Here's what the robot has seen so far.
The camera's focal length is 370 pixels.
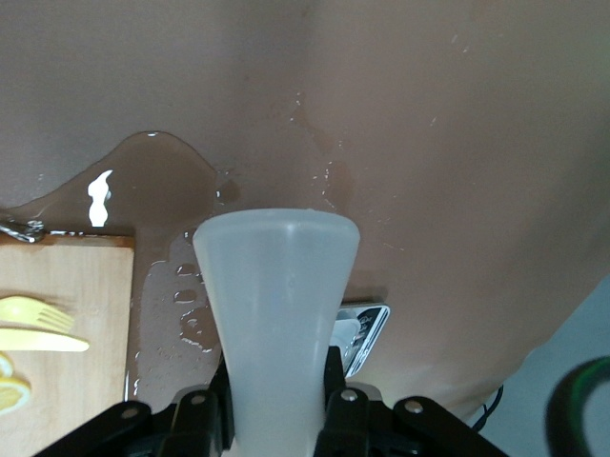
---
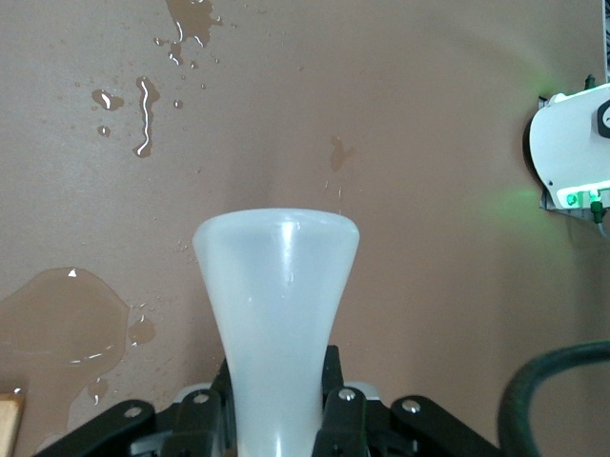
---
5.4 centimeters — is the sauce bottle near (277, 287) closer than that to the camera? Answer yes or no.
No.
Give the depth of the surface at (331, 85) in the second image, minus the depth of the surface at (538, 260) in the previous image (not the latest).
-16.0 centimeters.
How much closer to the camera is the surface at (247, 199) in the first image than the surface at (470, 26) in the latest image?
21.0 centimeters.
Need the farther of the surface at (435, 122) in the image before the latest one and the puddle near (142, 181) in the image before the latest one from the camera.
The surface at (435, 122) in the image before the latest one.
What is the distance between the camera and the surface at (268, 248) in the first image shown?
13.3 centimeters.
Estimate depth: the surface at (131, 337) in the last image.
29.8 centimeters.
